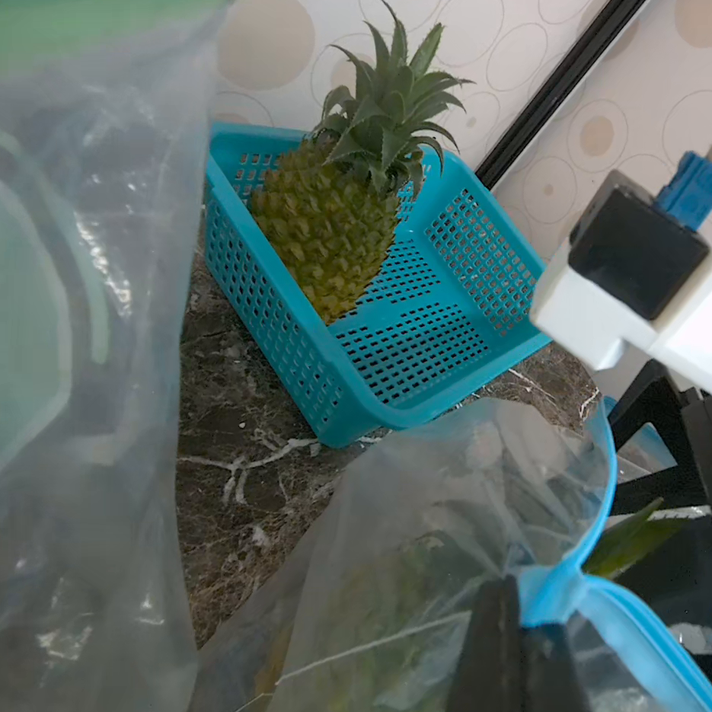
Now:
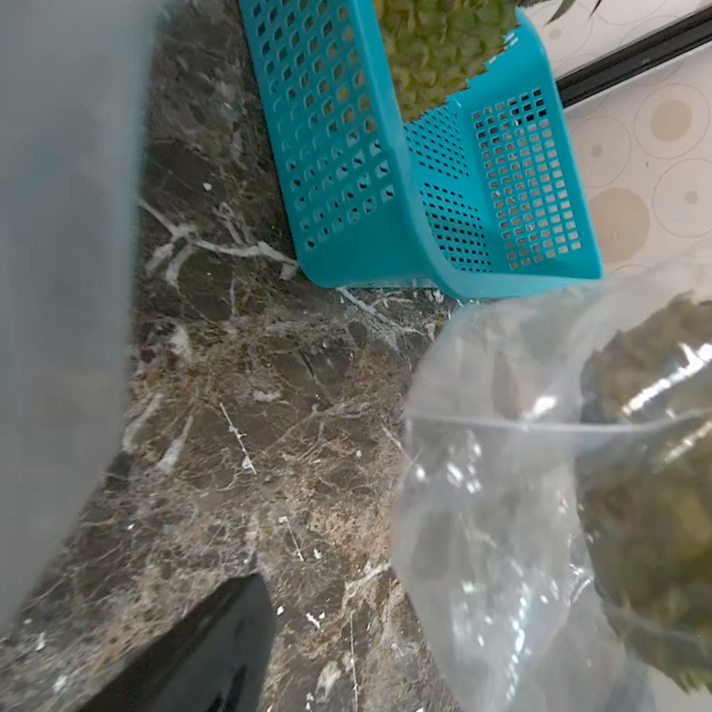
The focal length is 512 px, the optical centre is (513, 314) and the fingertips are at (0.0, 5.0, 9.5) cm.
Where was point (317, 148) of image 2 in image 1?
[297, 365]
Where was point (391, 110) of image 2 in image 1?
[321, 336]
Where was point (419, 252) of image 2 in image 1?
[374, 417]
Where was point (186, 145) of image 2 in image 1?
[220, 406]
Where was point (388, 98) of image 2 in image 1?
[317, 327]
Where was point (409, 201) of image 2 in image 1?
[354, 390]
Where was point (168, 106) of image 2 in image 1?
[201, 389]
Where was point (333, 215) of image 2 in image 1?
[322, 408]
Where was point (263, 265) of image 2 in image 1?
[296, 455]
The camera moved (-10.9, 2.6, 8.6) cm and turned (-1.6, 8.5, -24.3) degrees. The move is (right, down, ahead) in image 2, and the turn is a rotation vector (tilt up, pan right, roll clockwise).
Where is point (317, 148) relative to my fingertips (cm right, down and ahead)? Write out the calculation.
Match in image 1: (297, 365)
Lens distortion: small
Without the rotation = (297, 365) rotated by (1.6, -8.5, 24.3) degrees = (204, 237)
Disparity in x = 204 − 317 = -113 px
Pixels from centre = 204 − 513 = -309 px
Depth = (focal length × move right − pixels from centre × move ahead) / disparity = (512 × (-10.9) − (-309) × 8.6) / (-113) = (-5580.8 − (-2657.4)) / (-113) = -2923.4 / (-113) = 25.9 cm
Right of the camera ≈ -9.9 cm
Down from the camera ≈ -7.9 cm
Offset = (right, down, depth) − fingertips = (-9.9, -7.9, 25.9) − (0.0, 5.0, 9.5) = (-9.9, -12.9, 16.4) cm
Between the fingers? no
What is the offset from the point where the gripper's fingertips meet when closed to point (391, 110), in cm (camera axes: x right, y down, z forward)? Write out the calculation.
Match in image 1: (321, 336)
Lens distortion: small
Without the rotation = (321, 336) rotated by (1.6, -8.5, 24.3) degrees = (242, 220)
Disparity in x = 242 − 391 = -149 px
Pixels from centre = 242 − 513 = -271 px
Depth = (focal length × move right − pixels from centre × move ahead) / disparity = (512 × (-10.9) − (-271) × 8.6) / (-149) = (-5580.8 − (-2330.6)) / (-149) = -3250.2 / (-149) = 21.8 cm
Right of the camera ≈ -5.2 cm
Down from the camera ≈ -8.1 cm
Offset = (right, down, depth) − fingertips = (-5.2, -8.1, 21.8) − (0.0, 5.0, 9.5) = (-5.2, -13.1, 12.3) cm
Between the fingers? no
